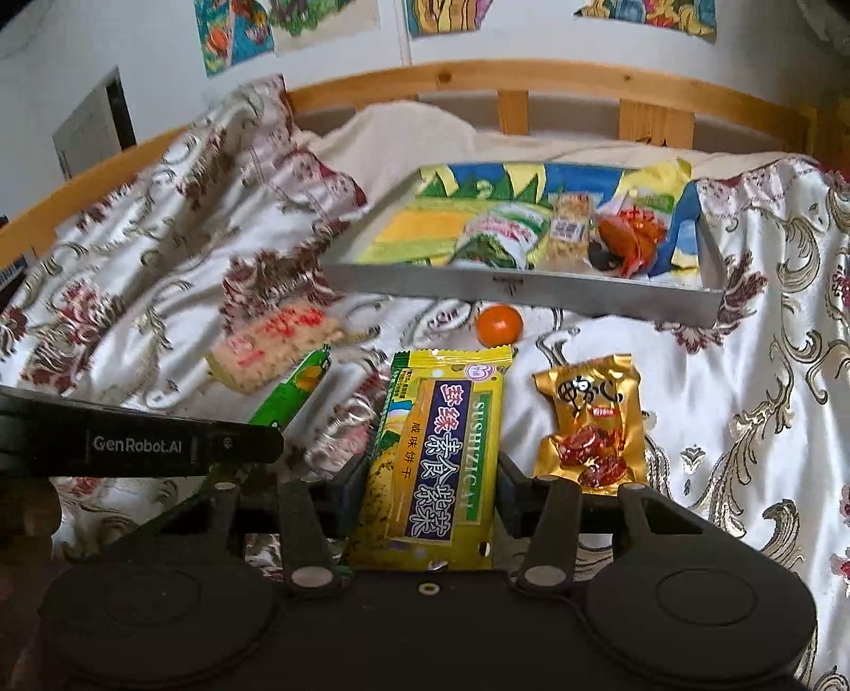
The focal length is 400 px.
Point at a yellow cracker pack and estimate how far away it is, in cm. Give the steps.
Position in the image: (441, 441)
Edge pixels: (373, 451), (496, 464)
Size in the image = √((496 − 373)² + (464 − 451)²) = 124 px
True size ≈ 4.4 cm
Depth = focal length × true size / size in the image = 400 × 4.4 / 124 = 14.2 cm
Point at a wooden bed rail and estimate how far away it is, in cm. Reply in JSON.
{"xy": [532, 80], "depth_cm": 46.9}
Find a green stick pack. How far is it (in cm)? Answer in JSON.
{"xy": [298, 388], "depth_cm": 20.8}
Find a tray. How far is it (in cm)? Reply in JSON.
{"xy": [532, 290], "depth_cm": 29.3}
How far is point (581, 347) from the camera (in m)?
0.234
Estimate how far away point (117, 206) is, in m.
0.416
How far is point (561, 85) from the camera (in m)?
0.457
